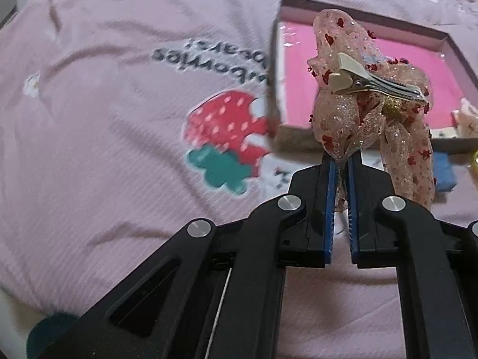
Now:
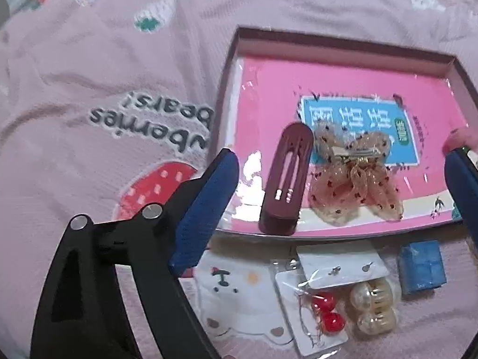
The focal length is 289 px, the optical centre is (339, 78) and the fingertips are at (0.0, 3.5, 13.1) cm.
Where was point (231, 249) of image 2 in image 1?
[290, 154]
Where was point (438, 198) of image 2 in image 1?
[441, 131]
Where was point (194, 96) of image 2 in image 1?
[249, 44]
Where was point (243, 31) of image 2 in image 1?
out of view
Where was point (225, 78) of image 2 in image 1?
[274, 32]
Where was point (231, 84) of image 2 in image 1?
[278, 37]
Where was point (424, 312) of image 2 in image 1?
[440, 211]
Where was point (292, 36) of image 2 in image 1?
[324, 7]
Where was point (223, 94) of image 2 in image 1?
[274, 43]
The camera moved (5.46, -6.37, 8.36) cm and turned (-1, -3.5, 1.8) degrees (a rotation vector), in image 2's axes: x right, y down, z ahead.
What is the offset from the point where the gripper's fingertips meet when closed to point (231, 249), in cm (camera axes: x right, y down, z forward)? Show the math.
Same point in image 1: (290, 154)
Lens distortion: too large to triangulate
Estimated depth ≈ 18.1 cm
Right of the camera ≈ -8.2 cm
Down from the camera ≈ 13.0 cm
Offset = (right, down, depth) - fingertips = (-8.2, 13.0, 18.1) - (0.0, 3.5, 13.1) = (-8.2, 9.5, 5.0) cm
If I closed now, would that point be between the fingertips? no
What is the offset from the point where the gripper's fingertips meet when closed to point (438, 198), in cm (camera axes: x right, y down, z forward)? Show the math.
Same point in image 1: (441, 131)
Lens distortion: too large to triangulate
Estimated depth ≈ 26.6 cm
Right of the camera ≈ 10.1 cm
Down from the camera ≈ 12.3 cm
Offset = (right, down, depth) - fingertips = (10.1, 12.3, 26.6) - (0.0, 3.5, 13.1) = (10.1, 8.8, 13.5) cm
If I closed now, would that point be between the fingertips? no
